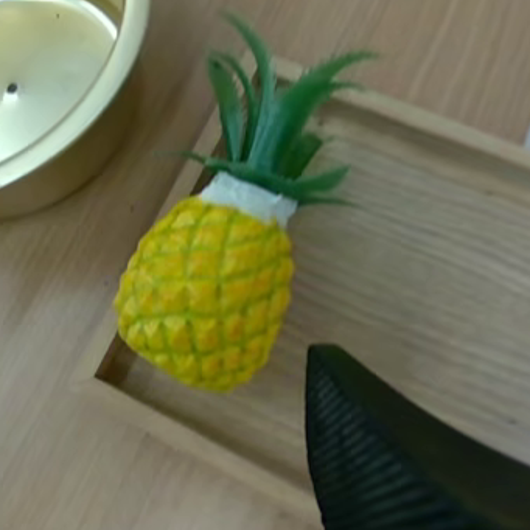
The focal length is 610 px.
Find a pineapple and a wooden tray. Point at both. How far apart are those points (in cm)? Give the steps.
Pineapple: at (207, 278), depth ≈ 18.9 cm
Wooden tray: at (515, 286), depth ≈ 23.3 cm
Difference across the image ≈ 12.0 cm
Depth difference = 23.3 - 18.9 = 4.4 cm
Total distance = √(difference across the image² + depth difference²) = √(12.0² + 4.4²) = 12.8 cm
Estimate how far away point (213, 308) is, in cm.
18.7
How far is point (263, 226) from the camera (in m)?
0.199
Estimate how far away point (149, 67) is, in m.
0.298
